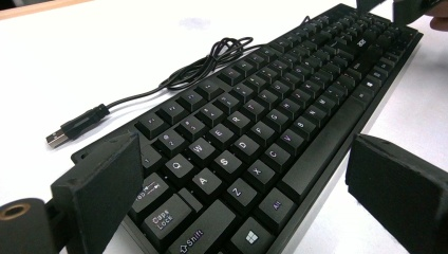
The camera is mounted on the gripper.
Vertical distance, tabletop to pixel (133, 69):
0.0 centimeters
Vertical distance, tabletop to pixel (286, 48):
2.1 centimeters
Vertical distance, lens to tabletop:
14.1 centimeters
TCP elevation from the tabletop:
5.4 centimeters
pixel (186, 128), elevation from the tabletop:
2.1 centimeters
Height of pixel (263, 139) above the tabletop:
1.9 centimeters
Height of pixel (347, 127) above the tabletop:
1.6 centimeters
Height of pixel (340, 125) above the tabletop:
1.6 centimeters
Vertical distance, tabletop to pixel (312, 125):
1.8 centimeters
